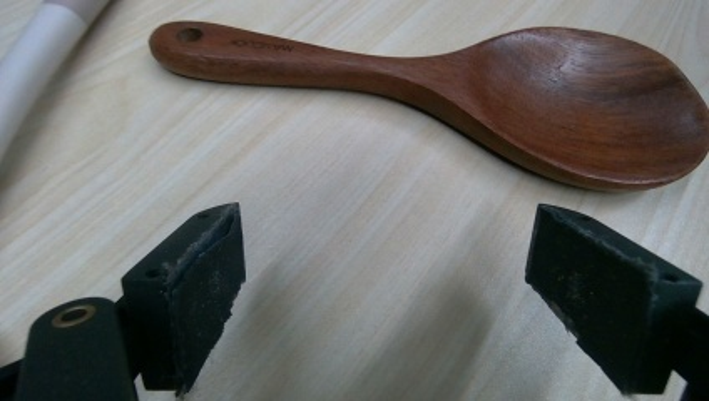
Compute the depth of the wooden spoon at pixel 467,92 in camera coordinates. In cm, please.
13.5

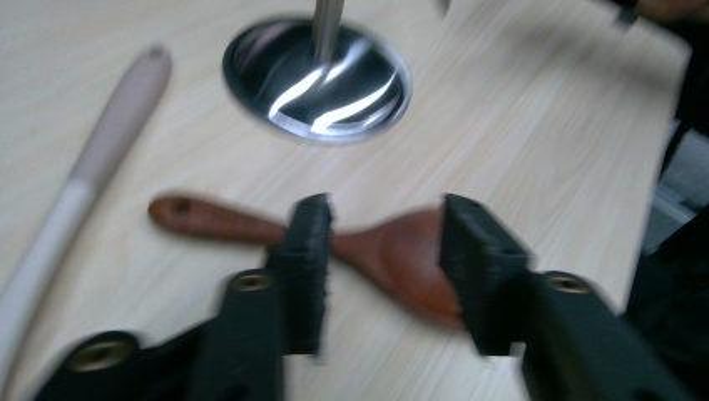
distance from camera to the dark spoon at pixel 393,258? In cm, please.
20.3

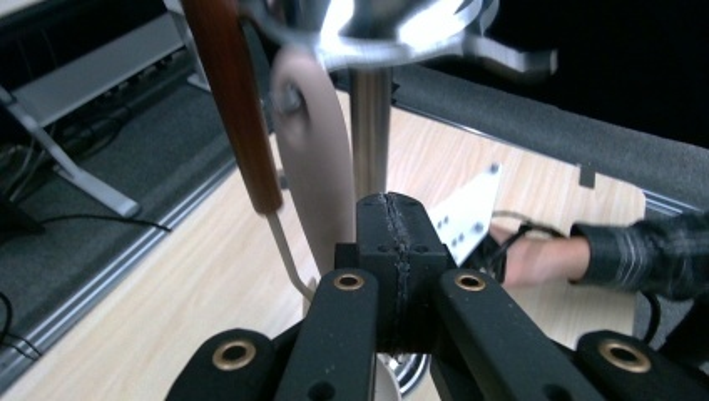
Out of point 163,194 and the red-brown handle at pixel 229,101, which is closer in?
red-brown handle at pixel 229,101

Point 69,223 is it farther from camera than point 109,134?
no

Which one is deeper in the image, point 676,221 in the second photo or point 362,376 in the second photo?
point 676,221 in the second photo

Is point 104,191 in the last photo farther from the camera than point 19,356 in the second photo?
yes

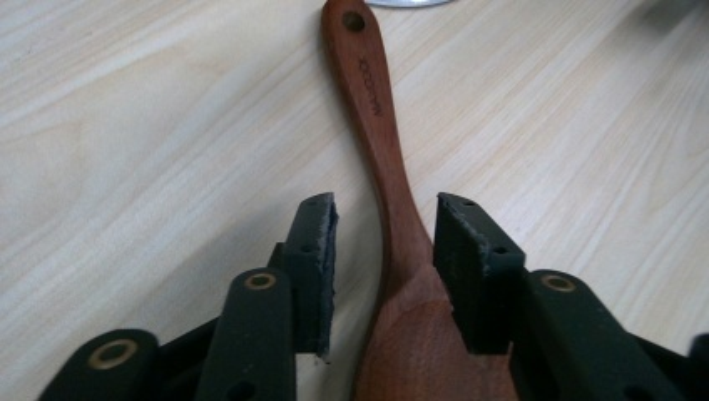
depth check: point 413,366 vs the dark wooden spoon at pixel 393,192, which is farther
dark wooden spoon at pixel 393,192

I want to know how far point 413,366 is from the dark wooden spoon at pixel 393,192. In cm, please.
5.8

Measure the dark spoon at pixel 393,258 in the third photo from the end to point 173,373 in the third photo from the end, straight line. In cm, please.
15.0

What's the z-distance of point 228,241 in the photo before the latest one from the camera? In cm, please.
52.9

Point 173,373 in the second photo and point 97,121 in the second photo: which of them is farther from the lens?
point 97,121 in the second photo

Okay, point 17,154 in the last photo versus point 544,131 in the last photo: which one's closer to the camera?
point 17,154 in the last photo

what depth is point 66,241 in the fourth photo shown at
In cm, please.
11.7

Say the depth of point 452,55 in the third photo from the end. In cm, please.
34.3

